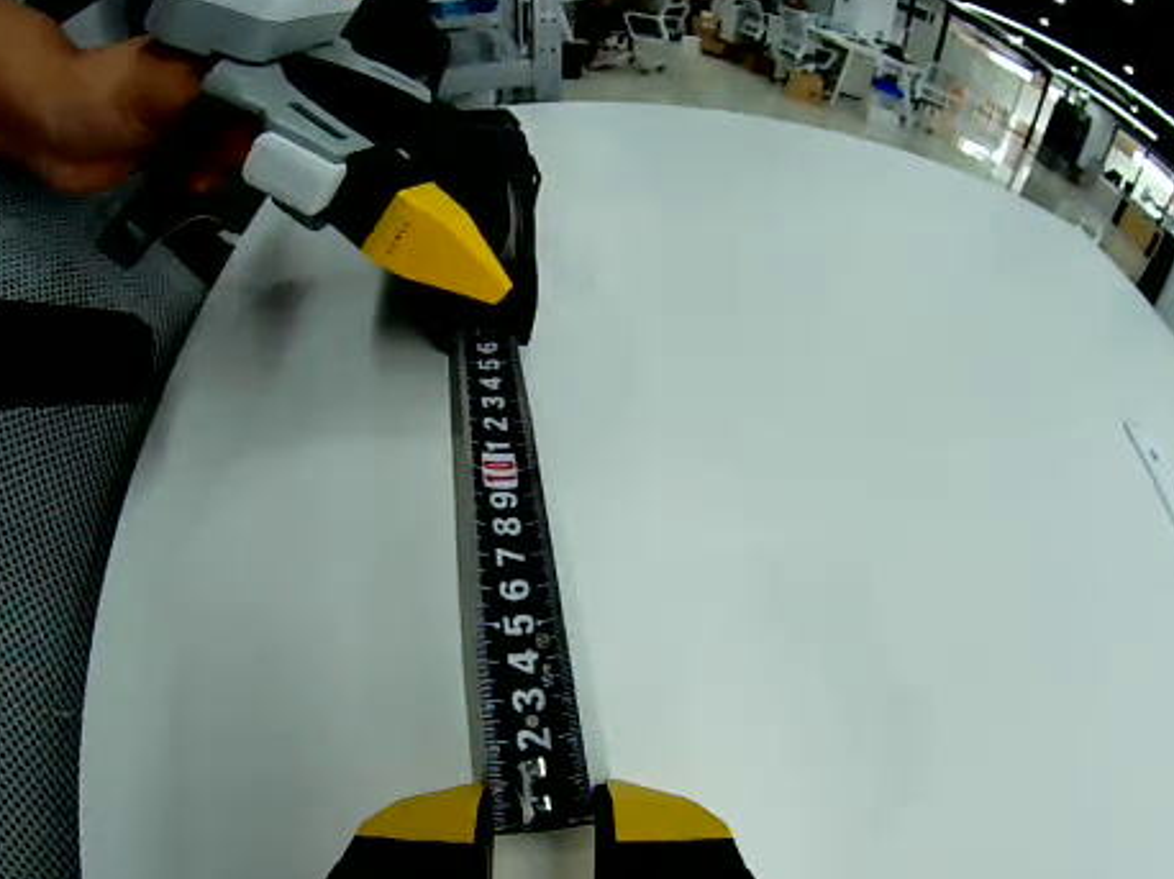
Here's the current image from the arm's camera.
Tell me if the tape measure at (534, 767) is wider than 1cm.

yes

